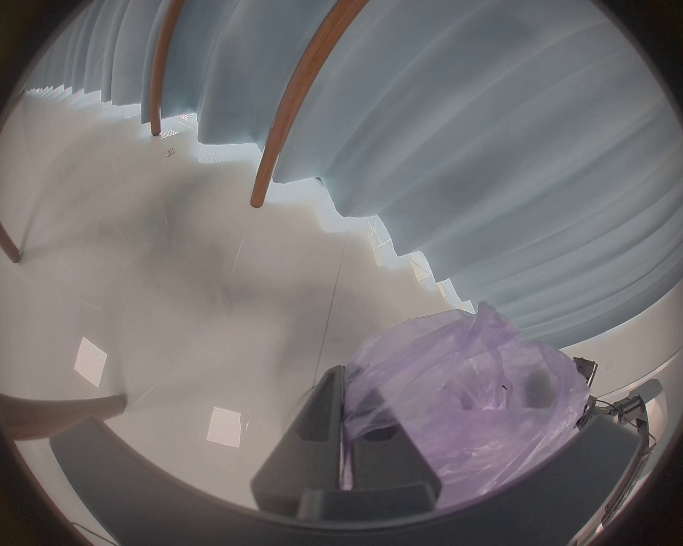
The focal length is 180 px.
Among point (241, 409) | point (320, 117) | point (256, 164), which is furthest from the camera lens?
point (256, 164)

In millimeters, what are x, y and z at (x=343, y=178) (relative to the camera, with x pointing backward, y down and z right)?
(-390, -216, 4)

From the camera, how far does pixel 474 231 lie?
447 mm

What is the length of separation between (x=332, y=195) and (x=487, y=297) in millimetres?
729

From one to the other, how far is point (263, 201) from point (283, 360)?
0.306m

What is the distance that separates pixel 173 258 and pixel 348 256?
35.8cm

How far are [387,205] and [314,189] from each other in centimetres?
20.1

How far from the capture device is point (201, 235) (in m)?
0.269

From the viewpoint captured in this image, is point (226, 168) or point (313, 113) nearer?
point (313, 113)

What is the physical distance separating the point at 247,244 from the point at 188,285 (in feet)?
0.411

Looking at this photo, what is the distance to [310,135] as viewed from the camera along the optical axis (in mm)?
282

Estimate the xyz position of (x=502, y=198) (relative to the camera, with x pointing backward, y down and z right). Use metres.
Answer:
(-0.280, -0.152, 0.325)

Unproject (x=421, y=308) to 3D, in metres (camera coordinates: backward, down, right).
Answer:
(-0.532, 0.108, 0.245)

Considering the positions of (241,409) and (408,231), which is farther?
(408,231)

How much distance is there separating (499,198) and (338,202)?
0.353 metres

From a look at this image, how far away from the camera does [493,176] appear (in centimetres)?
27.6

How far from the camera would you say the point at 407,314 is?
0.484 m

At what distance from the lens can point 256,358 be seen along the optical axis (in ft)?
0.831

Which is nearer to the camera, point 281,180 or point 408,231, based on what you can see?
point 281,180

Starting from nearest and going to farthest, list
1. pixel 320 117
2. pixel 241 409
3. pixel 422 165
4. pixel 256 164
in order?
pixel 241 409
pixel 320 117
pixel 422 165
pixel 256 164

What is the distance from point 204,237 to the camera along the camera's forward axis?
0.270 meters

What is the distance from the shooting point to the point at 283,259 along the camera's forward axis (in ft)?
1.126

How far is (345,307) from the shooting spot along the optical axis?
38.2 centimetres
